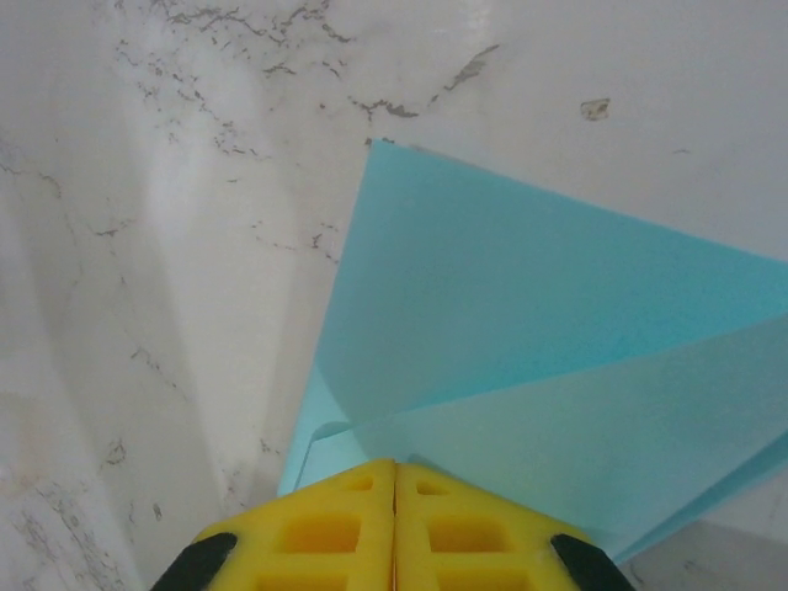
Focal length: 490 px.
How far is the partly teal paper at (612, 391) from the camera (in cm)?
8.1
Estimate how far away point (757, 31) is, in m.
0.062
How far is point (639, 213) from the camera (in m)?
0.070
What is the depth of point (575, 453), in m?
0.079
